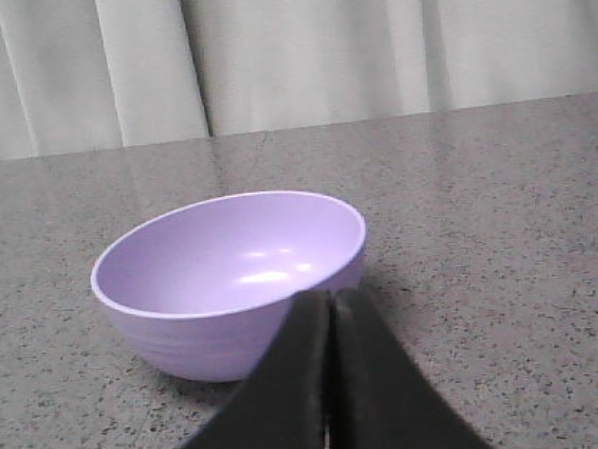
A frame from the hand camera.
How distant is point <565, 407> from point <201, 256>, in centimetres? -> 20.4 centimetres
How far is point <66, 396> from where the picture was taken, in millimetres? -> 361 millimetres
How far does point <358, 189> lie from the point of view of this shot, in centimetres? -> 55.5 centimetres
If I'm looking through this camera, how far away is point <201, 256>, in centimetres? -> 40.4 centimetres
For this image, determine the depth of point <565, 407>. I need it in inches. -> 11.7 inches
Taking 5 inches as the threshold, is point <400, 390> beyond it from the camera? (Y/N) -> N
